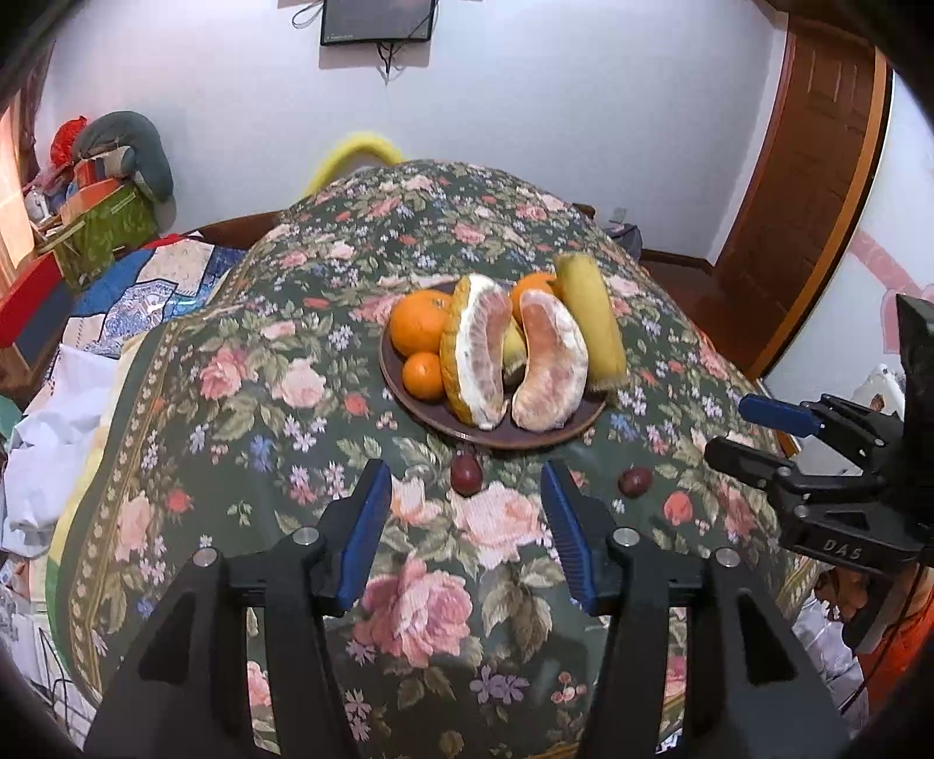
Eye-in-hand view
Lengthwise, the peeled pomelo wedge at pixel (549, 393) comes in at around 9.5cm.
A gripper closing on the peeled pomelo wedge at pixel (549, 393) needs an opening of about 4.4cm.
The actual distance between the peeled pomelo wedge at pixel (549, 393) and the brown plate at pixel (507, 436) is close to 4.2cm.
